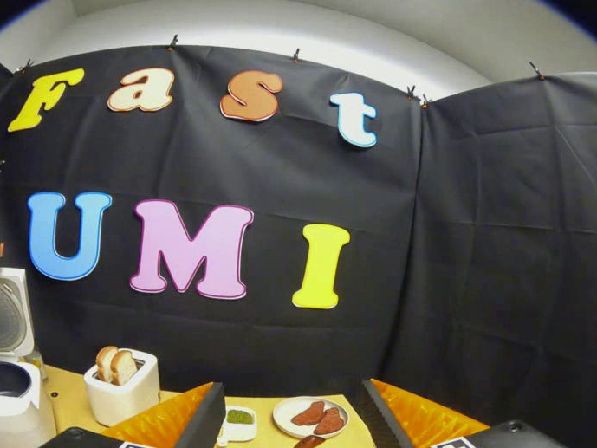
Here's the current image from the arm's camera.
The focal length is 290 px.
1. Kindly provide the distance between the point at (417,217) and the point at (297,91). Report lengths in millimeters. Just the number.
730
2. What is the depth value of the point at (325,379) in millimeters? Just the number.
802
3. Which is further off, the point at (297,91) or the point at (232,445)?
point at (297,91)
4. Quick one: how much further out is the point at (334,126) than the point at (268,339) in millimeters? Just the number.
218
